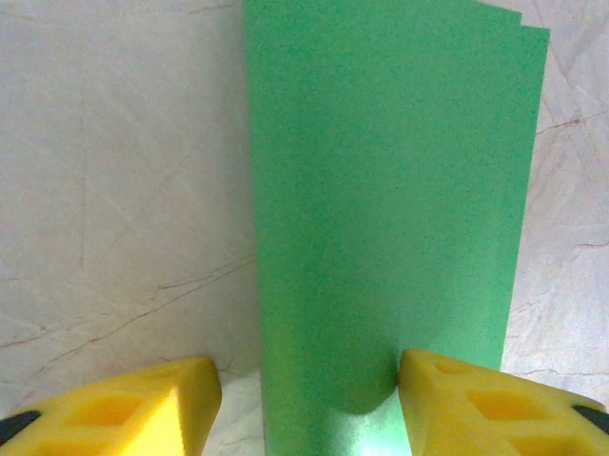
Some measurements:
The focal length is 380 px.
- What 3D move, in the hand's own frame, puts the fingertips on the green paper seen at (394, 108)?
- right by 0.022 m; up by 0.059 m; forward by 0.025 m
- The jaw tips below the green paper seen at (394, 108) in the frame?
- yes
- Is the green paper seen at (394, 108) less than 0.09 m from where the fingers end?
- yes
